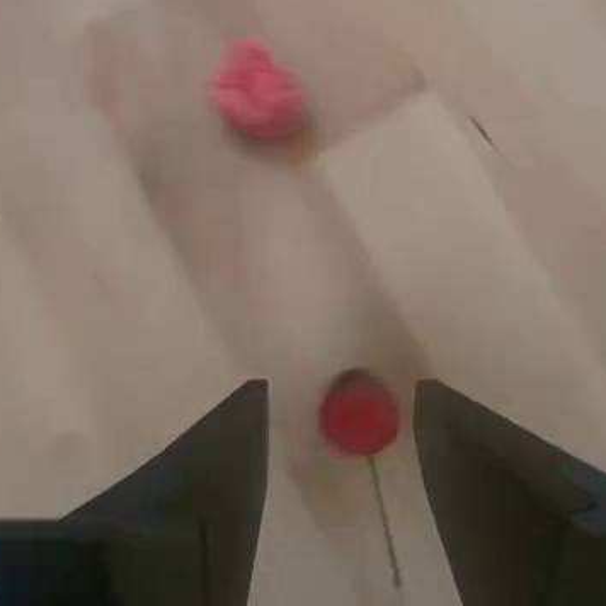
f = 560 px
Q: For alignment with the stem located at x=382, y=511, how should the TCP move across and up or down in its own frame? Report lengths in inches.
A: 0.5in right, 2.2in down
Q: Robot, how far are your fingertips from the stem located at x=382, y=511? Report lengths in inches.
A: 2.6in
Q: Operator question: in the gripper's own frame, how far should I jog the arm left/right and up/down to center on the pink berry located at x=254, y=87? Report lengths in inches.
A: 0.9in left, 2.3in up
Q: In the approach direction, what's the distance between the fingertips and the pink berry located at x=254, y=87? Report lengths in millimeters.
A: 66mm
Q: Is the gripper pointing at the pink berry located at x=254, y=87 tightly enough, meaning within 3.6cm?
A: no
